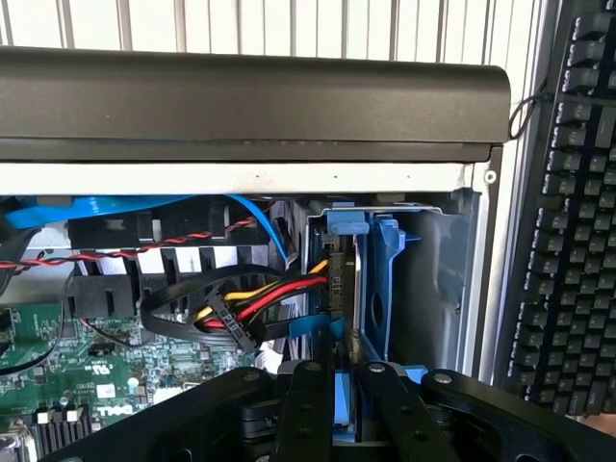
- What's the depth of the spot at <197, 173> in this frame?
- ~134 mm
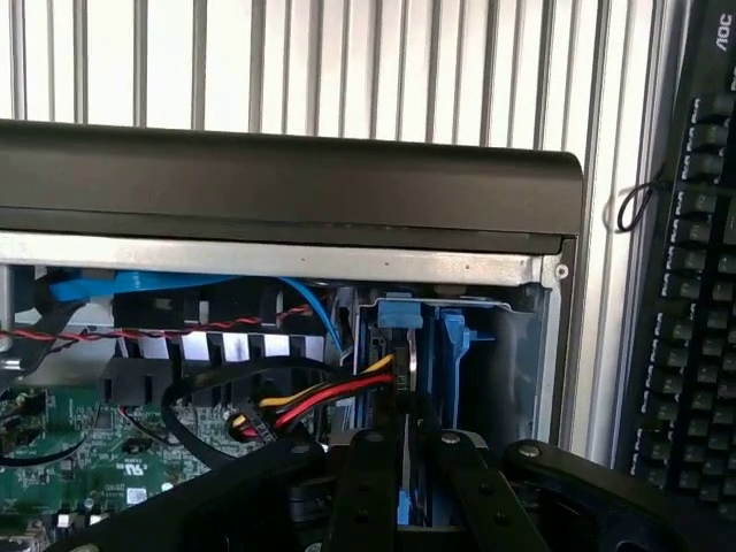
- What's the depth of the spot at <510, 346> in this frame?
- ~206 mm
